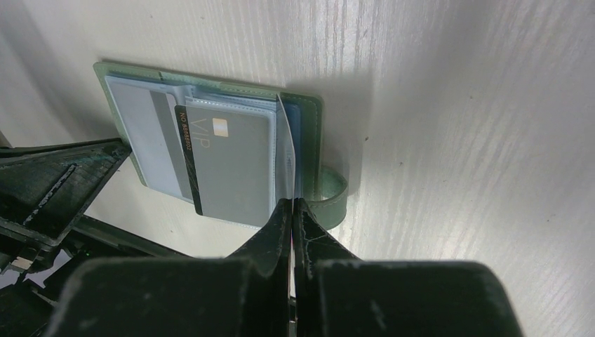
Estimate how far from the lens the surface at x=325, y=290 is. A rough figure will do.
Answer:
3 cm.
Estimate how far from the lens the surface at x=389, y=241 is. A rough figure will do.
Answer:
18 cm.
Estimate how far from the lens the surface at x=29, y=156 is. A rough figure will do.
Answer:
20 cm.
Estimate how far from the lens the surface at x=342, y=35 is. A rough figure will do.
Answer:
13 cm.
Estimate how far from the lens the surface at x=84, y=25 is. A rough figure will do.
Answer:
19 cm.
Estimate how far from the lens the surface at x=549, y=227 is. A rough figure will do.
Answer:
14 cm.
